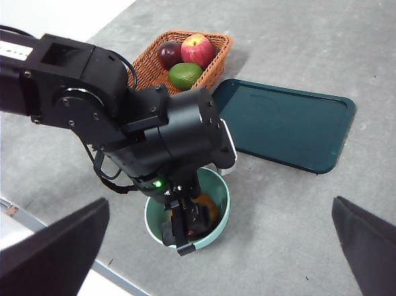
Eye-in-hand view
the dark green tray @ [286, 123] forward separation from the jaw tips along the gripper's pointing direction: 397 mm
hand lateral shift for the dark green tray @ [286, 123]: right 115 mm
